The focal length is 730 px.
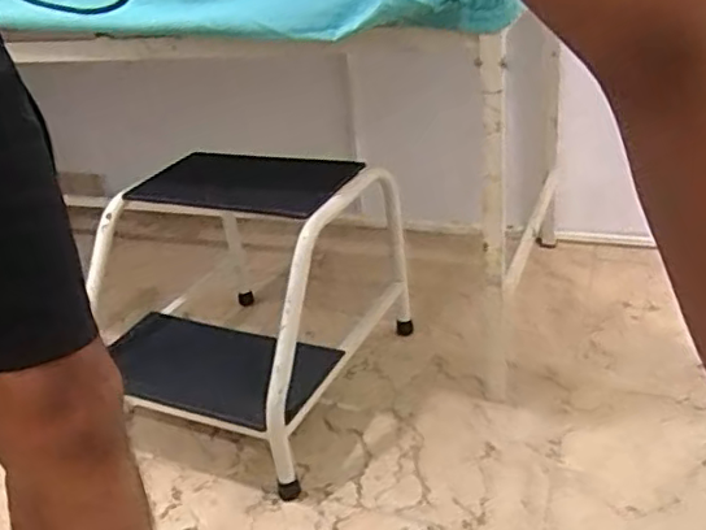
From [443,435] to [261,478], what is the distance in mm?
292

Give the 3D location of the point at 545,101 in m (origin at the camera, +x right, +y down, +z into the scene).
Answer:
(0.410, -0.347, 1.559)

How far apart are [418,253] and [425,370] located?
31.2 centimetres

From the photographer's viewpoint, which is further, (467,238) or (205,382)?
(467,238)

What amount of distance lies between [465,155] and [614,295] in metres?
0.423

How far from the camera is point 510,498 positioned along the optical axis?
1018mm

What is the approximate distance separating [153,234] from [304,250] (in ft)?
3.472

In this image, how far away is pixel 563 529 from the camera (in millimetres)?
973

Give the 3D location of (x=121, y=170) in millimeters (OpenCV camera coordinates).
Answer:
(-529, -215, 1649)

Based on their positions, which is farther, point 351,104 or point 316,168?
point 351,104

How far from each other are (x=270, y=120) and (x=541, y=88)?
62.9 centimetres

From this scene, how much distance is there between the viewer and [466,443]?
1.131m

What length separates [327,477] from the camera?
109.3 centimetres

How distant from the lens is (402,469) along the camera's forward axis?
42.93 inches

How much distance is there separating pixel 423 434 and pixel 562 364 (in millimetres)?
327

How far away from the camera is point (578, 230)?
1.751 m

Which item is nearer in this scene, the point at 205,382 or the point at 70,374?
the point at 70,374

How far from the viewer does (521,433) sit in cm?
114.1

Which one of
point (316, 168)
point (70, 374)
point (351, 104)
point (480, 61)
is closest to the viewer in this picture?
point (70, 374)

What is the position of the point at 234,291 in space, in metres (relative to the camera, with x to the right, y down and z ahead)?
(-0.261, 0.059, 1.592)

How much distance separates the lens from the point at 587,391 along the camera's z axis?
1248mm

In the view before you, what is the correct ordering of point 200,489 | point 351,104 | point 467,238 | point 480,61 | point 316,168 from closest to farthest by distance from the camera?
1. point 480,61
2. point 200,489
3. point 316,168
4. point 467,238
5. point 351,104

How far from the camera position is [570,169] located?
178.5 centimetres
